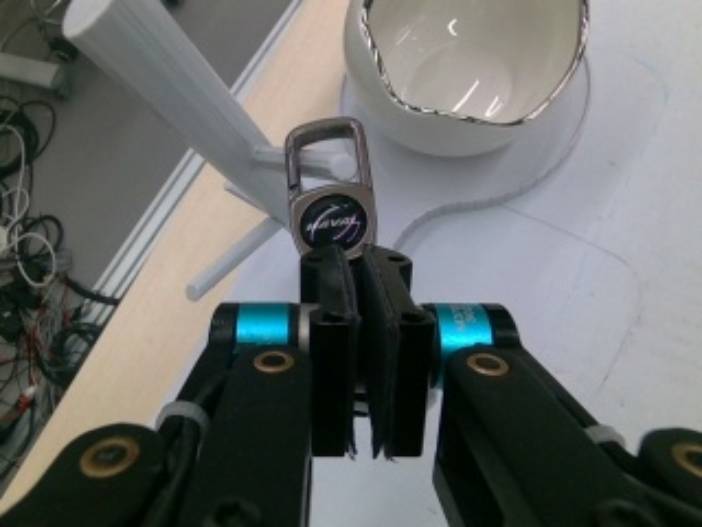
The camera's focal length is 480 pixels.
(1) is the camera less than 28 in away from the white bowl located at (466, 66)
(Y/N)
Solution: Y
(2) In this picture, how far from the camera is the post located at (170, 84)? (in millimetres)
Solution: 106 mm
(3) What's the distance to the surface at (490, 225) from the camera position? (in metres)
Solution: 0.327 m
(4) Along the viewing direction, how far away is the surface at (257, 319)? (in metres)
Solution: 0.087 m
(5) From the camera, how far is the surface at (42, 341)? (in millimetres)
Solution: 1061 mm
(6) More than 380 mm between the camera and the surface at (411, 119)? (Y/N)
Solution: N
